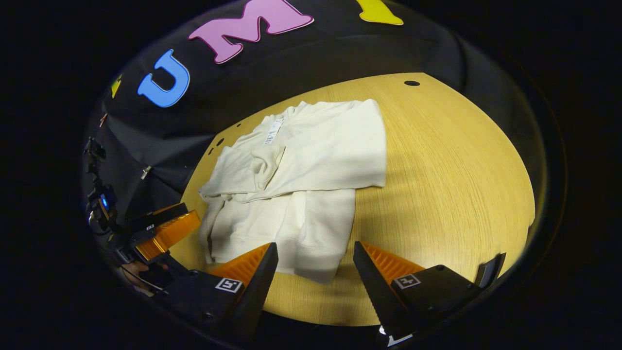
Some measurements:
Using depth, how far is the spot at (331, 69) from the spot at (370, 260)? Don't use digits.

Sixty-three centimetres.

please estimate depth for the spot at (331, 69)
Don't use digits.

Forty-four centimetres.

Need depth of the spot at (307, 206) from the camera. Don't use digits.

Twenty-three centimetres.

Let me know whether the spot at (387, 199) is farther from the camera than 46 centimetres.

No.

what depth is the spot at (250, 97) at
Don't use digits.

Fifty-four centimetres.

